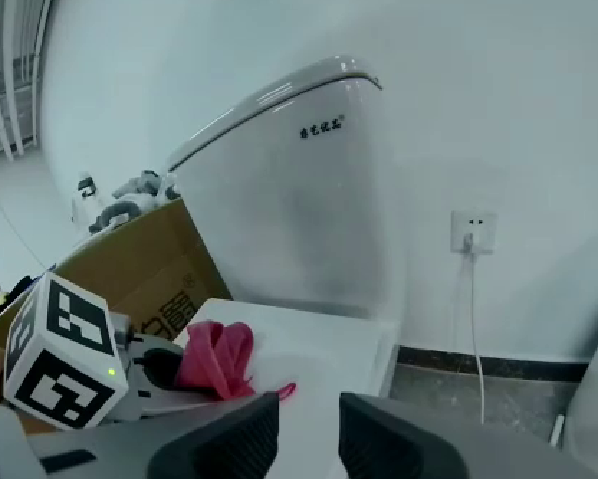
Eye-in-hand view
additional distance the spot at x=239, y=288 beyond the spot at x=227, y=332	0.209 m
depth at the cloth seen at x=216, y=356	0.191 m
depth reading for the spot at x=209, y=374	0.173 m
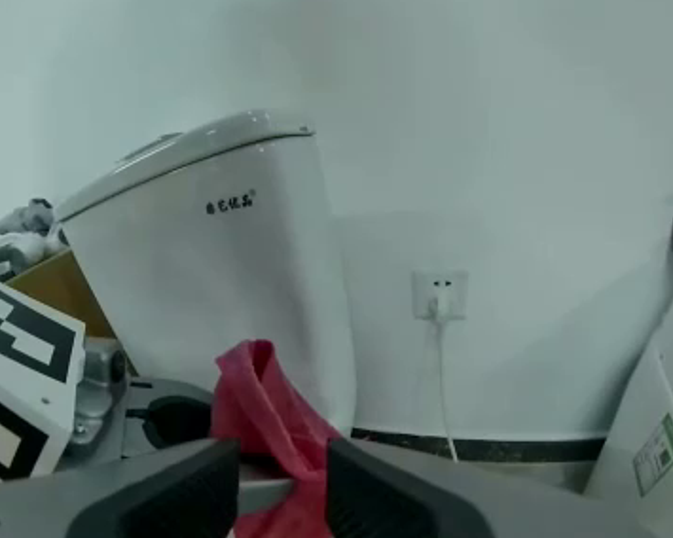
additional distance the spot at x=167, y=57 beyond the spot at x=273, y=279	0.121 m
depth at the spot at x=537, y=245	0.390 m
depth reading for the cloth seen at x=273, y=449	0.134 m
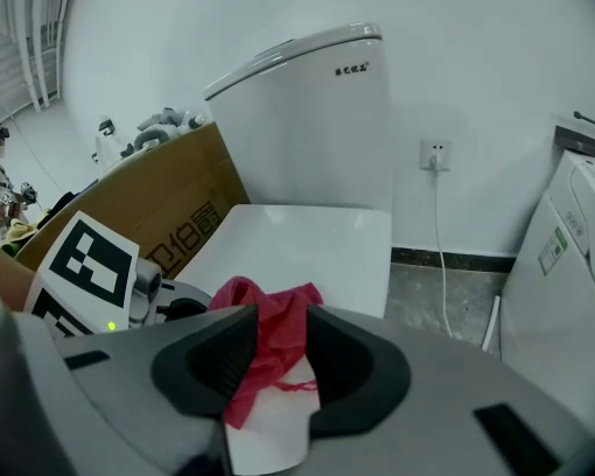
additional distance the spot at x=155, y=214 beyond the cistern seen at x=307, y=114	0.087 m
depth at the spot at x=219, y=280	0.293 m
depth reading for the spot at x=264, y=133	0.302 m
